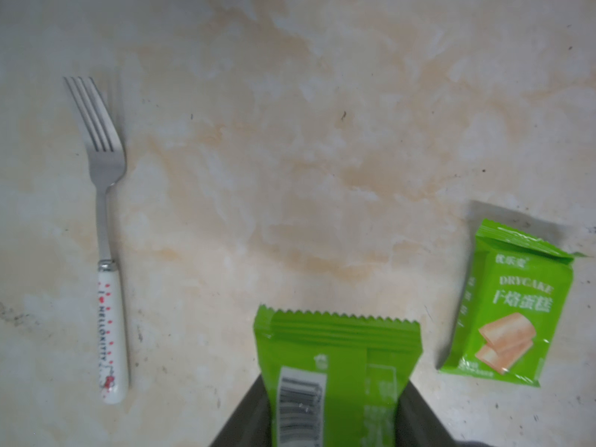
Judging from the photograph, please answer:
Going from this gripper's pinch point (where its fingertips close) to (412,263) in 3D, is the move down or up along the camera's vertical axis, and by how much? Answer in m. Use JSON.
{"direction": "up", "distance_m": 0.031}

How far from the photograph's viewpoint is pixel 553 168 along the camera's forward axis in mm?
121

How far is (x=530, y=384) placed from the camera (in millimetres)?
123

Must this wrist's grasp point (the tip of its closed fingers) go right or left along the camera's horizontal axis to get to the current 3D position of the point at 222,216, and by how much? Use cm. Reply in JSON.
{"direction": "left", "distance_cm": 5.3}

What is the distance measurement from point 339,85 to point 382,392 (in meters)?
0.133

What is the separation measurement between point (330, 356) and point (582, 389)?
177 mm

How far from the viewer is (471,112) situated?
12.5 centimetres

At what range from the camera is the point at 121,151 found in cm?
15.8

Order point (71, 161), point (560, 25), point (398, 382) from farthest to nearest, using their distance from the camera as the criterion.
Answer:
point (71, 161)
point (560, 25)
point (398, 382)

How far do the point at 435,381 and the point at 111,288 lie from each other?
20.2cm

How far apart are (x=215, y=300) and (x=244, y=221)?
5.0 cm

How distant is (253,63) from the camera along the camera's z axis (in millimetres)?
142

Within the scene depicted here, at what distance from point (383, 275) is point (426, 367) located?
5.9cm

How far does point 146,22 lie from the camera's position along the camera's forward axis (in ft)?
0.492

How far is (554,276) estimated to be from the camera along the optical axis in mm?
115

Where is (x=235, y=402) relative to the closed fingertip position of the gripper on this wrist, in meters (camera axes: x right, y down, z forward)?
(-0.048, 0.056, 0.070)

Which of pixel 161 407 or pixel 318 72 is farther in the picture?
pixel 161 407

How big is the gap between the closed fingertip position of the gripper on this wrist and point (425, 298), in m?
0.080

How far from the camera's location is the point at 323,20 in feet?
0.439

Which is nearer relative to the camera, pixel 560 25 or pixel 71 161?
pixel 560 25

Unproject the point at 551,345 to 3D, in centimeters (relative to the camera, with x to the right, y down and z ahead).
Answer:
(14.6, 6.6, 12.9)

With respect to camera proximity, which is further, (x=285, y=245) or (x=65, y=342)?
(x=65, y=342)

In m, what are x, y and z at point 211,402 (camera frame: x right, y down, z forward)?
(-0.056, 0.109, 0.166)

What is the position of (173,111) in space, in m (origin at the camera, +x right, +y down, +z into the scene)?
(-0.071, -0.060, 0.152)

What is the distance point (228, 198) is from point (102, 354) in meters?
0.119

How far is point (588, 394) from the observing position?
0.127 m

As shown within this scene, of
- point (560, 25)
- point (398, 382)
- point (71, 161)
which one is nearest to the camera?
point (398, 382)
